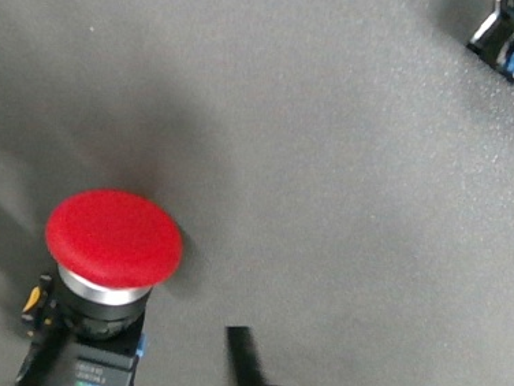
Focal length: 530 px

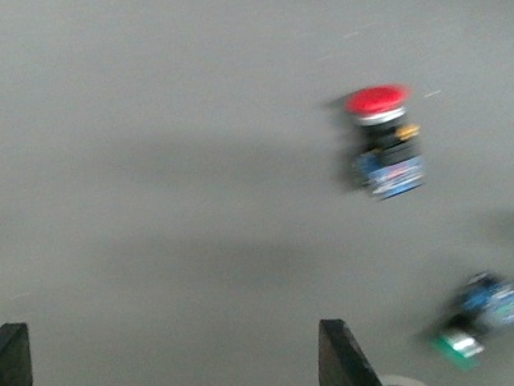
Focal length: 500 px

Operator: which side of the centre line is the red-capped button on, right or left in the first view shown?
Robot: left
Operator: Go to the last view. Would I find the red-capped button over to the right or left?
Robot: right
